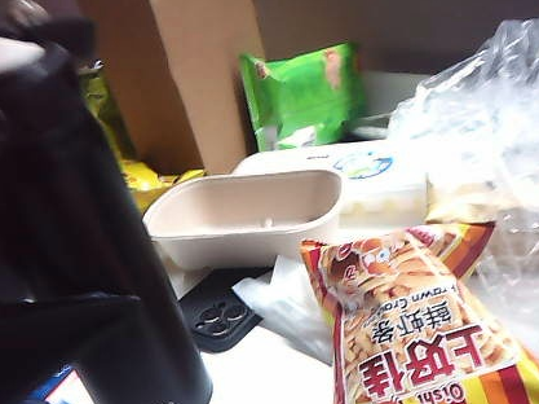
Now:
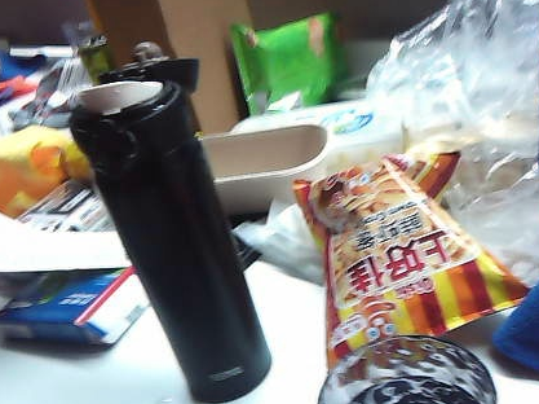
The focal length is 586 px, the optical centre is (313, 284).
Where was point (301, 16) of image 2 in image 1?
[318, 47]
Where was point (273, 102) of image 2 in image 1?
[284, 137]
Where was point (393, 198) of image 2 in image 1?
[417, 282]
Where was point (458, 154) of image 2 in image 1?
[492, 224]
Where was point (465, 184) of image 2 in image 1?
[499, 255]
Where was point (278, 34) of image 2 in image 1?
[292, 65]
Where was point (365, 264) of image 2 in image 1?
[382, 361]
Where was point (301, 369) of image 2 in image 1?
out of view
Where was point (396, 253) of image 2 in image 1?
[419, 350]
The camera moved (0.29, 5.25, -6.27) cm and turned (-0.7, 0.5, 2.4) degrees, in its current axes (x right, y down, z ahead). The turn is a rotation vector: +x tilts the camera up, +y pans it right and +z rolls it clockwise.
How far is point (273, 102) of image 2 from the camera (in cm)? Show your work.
Match in image 1: (284, 137)
Lens distortion: small
Corrected for the turn = (284, 137) rotated by (0.7, -0.5, -2.4) degrees = (272, 131)
Parallax in y = 131 - 102 = 29 px
Pixels from centre = 131 - 284 = -153 px
Depth = (focal length × move down - pixels from centre × move ahead) / parallax = (586 × 5.25 - (-153) × (-6.27)) / 29 = (3076.5 - 959.31) / 29 = 2117.19 / 29 = 73.0 cm
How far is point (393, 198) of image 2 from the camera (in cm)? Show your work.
Match in image 1: (417, 282)
Lens distortion: small
Corrected for the turn = (417, 282) rotated by (0.7, -0.5, -2.4) degrees = (411, 271)
Parallax in y = 271 - 198 = 73 px
Pixels from centre = 271 - 284 = -13 px
Depth = (focal length × move down - pixels from centre × move ahead) / parallax = (586 × 5.25 - (-13) × (-6.27)) / 73 = (3076.5 - 81.51) / 73 = 2994.99 / 73 = 41.0 cm
